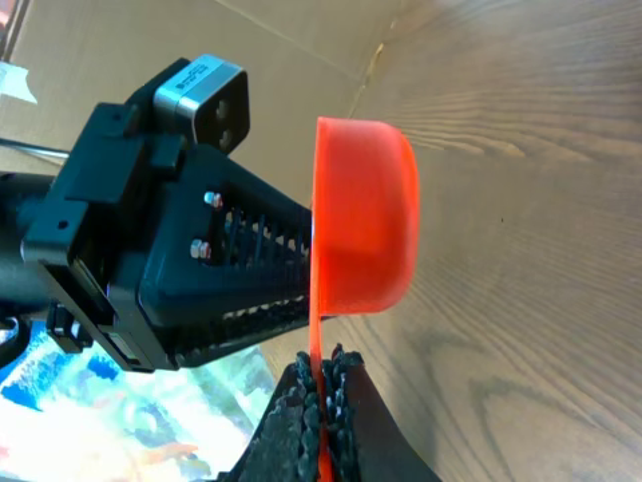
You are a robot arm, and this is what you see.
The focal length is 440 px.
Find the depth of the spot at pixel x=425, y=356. Approximately 44.9 centimetres
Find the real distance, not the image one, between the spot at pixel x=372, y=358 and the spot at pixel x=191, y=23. Approximately 65.9 centimetres
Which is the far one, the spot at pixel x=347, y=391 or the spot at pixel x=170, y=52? The spot at pixel x=170, y=52
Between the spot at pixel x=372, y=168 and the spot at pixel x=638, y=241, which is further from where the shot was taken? The spot at pixel x=638, y=241
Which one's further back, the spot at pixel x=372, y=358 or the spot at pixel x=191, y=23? The spot at pixel x=191, y=23
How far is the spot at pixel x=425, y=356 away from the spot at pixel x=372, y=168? Approximately 38.8 centimetres
